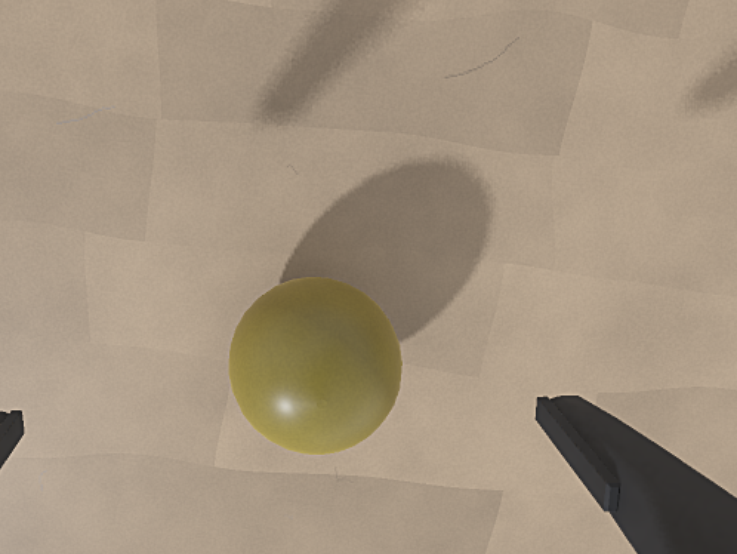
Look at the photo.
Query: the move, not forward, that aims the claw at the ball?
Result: 9 mm to the right, 1 mm up
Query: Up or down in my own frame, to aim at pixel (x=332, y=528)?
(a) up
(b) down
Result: (b) down
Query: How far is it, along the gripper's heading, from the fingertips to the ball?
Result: 20 mm
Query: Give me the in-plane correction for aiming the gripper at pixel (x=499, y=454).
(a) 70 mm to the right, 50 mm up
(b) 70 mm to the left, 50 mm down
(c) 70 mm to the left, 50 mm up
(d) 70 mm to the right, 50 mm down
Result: (d) 70 mm to the right, 50 mm down
